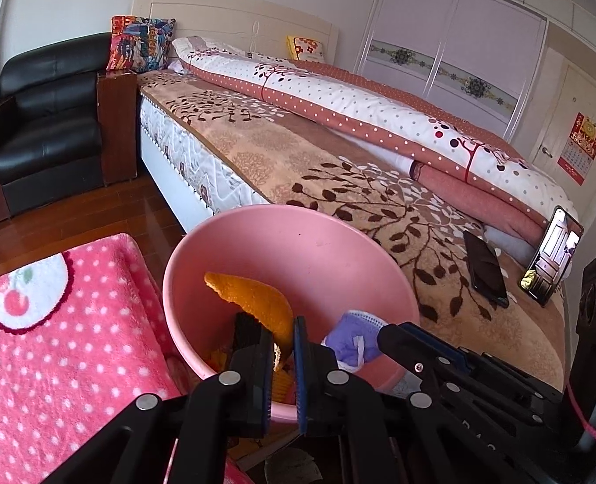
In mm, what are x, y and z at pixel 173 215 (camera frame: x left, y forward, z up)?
(502, 1005, 110)

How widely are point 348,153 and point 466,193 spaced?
0.248 m

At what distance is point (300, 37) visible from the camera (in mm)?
1720

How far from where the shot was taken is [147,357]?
157 millimetres

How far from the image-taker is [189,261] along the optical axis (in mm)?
217

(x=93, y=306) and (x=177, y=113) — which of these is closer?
(x=93, y=306)

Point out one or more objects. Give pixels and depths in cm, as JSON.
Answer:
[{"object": "curved strip", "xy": [258, 303], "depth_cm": 10.5}, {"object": "round pink plastic bin", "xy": [326, 248], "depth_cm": 31.7}]

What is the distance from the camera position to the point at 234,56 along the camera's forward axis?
906mm

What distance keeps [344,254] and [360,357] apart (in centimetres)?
16.0

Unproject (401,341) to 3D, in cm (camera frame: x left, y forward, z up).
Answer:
(-6.0, 13.9, -5.6)

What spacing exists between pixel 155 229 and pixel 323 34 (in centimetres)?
215.0

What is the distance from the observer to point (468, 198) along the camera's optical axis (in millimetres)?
422

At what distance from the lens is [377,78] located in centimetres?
237.9

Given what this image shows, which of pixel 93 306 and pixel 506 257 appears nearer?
pixel 93 306

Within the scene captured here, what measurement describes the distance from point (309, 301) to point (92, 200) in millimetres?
1142

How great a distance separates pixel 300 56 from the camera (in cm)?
171.2

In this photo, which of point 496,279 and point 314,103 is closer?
point 496,279

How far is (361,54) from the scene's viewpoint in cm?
230.7
